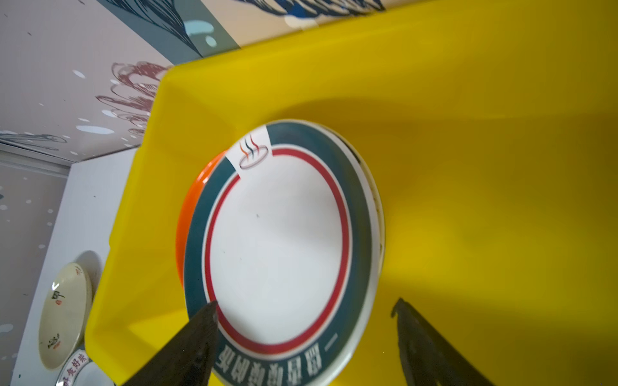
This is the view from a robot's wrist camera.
claw tip to the yellow bin near x=468, y=167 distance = 16 centimeters.
the ringed plate near x=280, y=241 left-right relation to gripper = Left.
the orange plate near x=187, y=214 forward offset from the jaw tips along the approach axis = 12 centimeters.
jaw tips to the ringed plate near x=280, y=241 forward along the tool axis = 7 centimeters.
